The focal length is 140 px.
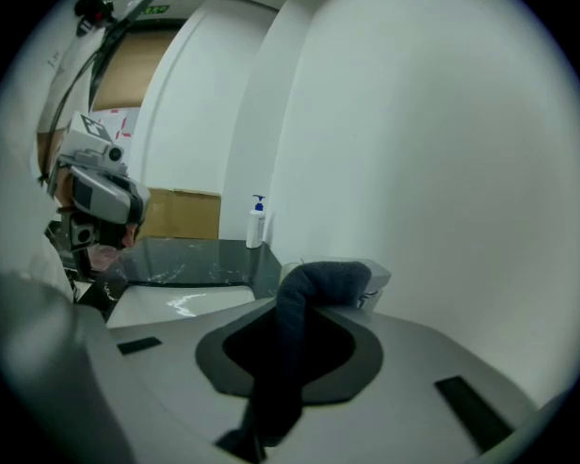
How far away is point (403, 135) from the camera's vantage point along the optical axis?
152 millimetres

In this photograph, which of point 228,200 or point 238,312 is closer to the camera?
point 238,312

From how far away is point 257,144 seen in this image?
540 mm

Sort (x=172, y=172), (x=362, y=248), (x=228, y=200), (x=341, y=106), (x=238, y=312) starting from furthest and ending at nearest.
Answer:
1. (x=172, y=172)
2. (x=228, y=200)
3. (x=341, y=106)
4. (x=362, y=248)
5. (x=238, y=312)

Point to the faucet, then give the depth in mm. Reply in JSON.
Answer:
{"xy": [376, 277], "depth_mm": 131}

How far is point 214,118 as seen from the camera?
2.190ft

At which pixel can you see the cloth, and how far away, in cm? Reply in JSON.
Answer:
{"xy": [306, 285], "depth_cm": 8.8}

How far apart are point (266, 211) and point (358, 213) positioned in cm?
48.2

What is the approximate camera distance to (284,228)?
49.0 cm

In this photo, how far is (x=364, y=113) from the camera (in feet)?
0.679

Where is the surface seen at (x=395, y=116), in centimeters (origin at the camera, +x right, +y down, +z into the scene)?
(17.0, -18.4, 15.5)

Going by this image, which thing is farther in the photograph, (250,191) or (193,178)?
(193,178)

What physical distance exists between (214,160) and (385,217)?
93.8cm

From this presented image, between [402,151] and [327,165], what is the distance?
177 millimetres

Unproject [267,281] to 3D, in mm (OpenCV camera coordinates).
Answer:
(-61, 137, 375)

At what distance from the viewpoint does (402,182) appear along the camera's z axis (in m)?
0.164

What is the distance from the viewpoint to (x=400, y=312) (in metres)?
0.153

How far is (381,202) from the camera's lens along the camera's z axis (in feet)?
0.640

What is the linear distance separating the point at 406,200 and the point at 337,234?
142mm
